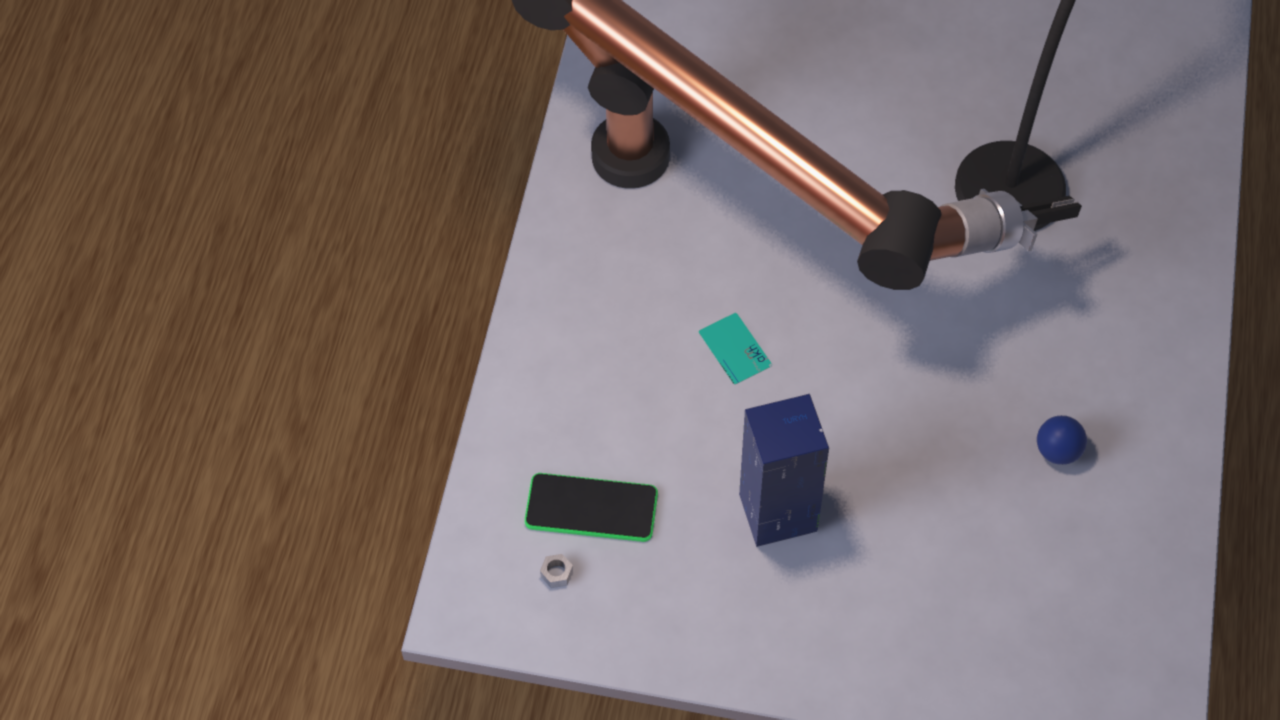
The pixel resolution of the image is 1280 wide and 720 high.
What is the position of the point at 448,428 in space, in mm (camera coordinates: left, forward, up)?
(313, 3452, -112)

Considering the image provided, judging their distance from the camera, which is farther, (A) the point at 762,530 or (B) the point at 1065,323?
(B) the point at 1065,323

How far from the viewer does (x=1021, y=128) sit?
2511 mm

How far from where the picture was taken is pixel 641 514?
2.399 meters

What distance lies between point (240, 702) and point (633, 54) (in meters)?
1.356

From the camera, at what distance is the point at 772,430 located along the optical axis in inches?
87.78

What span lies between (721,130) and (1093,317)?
1.751ft

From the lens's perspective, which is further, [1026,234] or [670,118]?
[670,118]

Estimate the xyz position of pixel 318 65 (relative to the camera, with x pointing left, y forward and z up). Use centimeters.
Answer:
(58.4, 383.4, 53.5)

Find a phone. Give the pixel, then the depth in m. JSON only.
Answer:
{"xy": [591, 507], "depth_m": 2.404}

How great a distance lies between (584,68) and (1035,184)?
0.596 m

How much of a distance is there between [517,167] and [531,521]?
4.664 feet

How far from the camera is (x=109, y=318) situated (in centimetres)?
356.6

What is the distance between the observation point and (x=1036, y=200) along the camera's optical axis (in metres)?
2.599

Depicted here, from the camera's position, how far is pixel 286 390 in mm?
3491

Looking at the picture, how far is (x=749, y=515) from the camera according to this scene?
93.69 inches

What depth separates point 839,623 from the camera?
2337 mm

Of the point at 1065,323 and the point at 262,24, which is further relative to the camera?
the point at 262,24

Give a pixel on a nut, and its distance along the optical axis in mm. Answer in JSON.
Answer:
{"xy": [556, 562], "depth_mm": 2369}
